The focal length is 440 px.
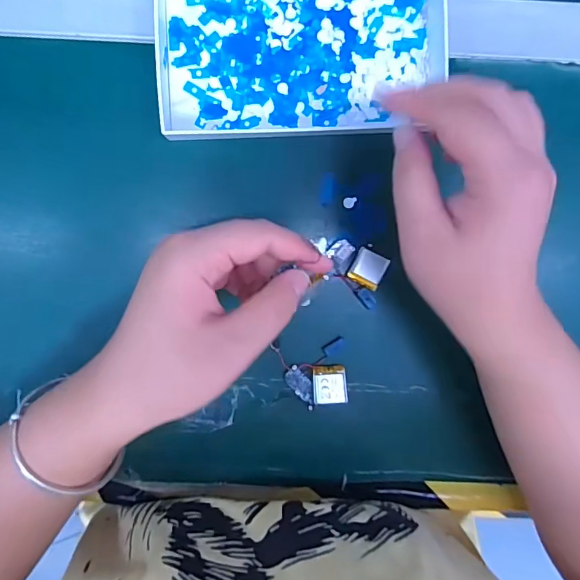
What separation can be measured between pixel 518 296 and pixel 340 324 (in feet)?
0.359

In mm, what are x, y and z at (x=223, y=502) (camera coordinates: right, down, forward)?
(-45, 130, 300)

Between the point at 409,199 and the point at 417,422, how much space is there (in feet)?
0.556

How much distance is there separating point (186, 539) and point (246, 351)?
0.132m

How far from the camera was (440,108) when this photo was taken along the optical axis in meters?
0.202

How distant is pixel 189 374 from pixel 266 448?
0.145 m

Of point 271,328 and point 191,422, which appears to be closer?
point 271,328

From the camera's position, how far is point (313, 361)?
1.013 feet

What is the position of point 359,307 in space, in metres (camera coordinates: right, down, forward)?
(0.044, 0.009, 0.306)

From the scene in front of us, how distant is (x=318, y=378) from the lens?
1.007 ft

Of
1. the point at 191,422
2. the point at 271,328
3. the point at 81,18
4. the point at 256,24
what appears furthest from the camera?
the point at 81,18

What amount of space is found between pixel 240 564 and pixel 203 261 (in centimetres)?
16.9

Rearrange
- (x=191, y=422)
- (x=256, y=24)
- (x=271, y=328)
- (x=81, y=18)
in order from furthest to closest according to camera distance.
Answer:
(x=81, y=18) > (x=191, y=422) > (x=256, y=24) > (x=271, y=328)

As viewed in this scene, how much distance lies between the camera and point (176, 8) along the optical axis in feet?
0.844

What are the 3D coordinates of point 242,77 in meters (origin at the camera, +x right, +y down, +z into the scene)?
(-0.032, -0.139, 0.272)

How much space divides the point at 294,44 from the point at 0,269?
0.243 m

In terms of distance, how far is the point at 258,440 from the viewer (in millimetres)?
319

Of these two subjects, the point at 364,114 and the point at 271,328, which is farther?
the point at 364,114

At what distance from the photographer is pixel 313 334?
1.007 ft

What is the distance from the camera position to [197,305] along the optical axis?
0.640 feet

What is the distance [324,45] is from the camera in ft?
0.889

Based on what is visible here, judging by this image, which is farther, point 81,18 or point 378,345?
point 81,18

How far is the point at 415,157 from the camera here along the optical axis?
219 millimetres
